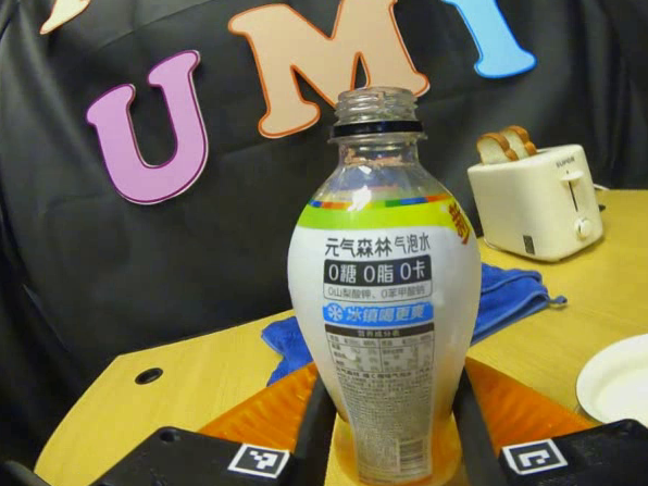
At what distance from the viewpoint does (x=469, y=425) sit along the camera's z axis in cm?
8.6

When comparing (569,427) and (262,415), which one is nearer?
(569,427)

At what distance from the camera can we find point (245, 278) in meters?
0.621

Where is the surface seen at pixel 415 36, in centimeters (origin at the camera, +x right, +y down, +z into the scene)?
(17.7, -50.1, 60.2)

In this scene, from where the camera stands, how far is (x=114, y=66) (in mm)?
523

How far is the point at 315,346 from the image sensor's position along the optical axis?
0.331ft

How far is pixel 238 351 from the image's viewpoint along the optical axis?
1.526ft

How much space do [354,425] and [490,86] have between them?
2.633 feet

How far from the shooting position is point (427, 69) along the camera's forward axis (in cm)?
62.0

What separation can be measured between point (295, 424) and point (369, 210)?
0.077 m

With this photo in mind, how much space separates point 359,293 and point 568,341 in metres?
0.264

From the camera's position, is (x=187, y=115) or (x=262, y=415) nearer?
(x=262, y=415)

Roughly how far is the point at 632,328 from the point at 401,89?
0.301 meters

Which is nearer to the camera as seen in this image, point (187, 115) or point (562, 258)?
point (562, 258)

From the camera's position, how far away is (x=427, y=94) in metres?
0.628

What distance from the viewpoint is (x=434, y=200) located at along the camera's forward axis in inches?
3.47

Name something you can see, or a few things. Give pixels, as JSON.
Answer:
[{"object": "uncapped clear water bottle", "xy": [384, 301]}]

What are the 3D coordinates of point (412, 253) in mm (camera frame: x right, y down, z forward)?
(21, 3, 81)
